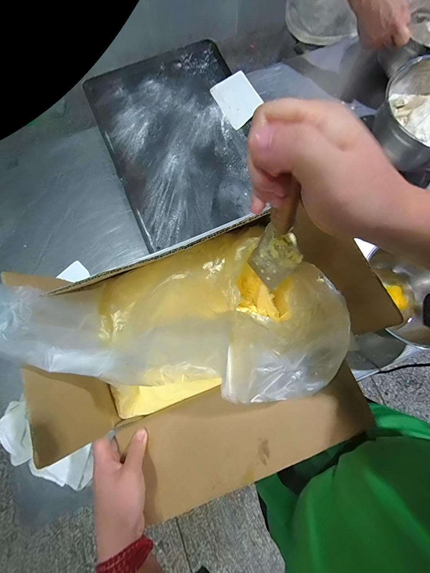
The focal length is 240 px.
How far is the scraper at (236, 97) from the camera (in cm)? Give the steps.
Edges: (221, 81), (249, 120)
Actual size ≈ 13.2 cm
Apparent size = √((249 − 221)² + (120 − 81)²) = 48 px
Depth = focal length × actual size / apparent size = 240 × 13.2 / 48 = 66.0 cm
